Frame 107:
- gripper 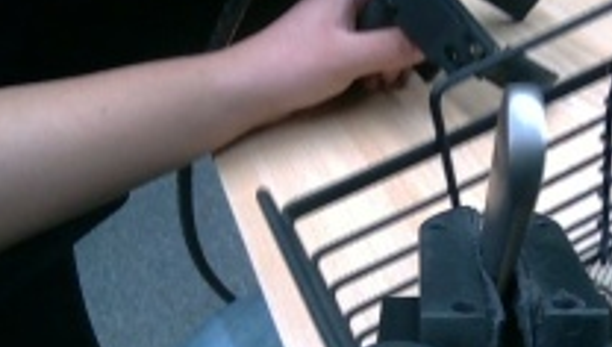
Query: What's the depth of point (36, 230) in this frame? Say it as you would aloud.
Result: Forty centimetres
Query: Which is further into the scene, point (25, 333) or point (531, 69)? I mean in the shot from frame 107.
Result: Point (25, 333)
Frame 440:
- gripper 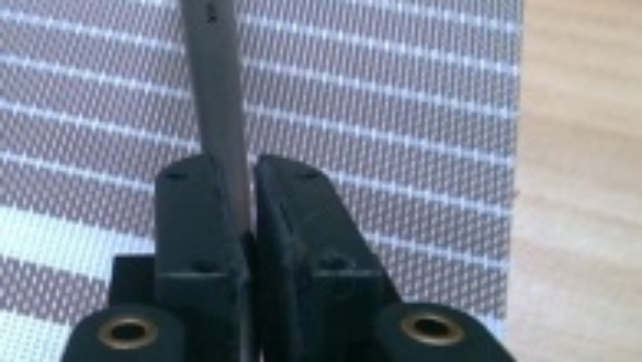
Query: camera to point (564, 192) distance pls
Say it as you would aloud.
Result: Eighteen centimetres
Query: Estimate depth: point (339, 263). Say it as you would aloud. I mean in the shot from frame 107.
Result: Thirty-four centimetres
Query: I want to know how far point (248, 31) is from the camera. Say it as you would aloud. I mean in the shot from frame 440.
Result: Eighteen centimetres
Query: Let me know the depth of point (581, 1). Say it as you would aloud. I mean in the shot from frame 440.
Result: Twenty-one centimetres
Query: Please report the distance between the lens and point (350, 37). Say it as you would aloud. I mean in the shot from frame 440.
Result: Nineteen centimetres
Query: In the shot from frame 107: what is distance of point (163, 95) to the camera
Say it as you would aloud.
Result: Thirty-nine centimetres
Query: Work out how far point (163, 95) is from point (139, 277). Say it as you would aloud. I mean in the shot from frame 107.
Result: One hundred centimetres
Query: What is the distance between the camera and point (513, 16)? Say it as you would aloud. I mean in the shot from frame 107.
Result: Forty-four centimetres
